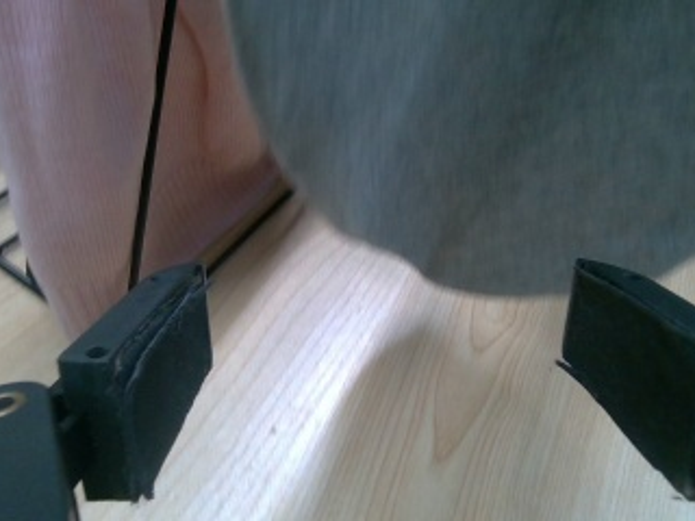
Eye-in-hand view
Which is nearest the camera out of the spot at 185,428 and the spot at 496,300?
The spot at 185,428 sits closer.
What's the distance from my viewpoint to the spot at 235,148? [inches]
It's about 8.9 inches away.
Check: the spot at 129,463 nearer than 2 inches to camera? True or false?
False
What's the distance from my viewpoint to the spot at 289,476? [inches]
About 7.2 inches.
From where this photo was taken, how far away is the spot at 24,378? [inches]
The spot at 24,378 sits about 7.8 inches away.
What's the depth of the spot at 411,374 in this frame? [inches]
Looks like 8.5 inches.
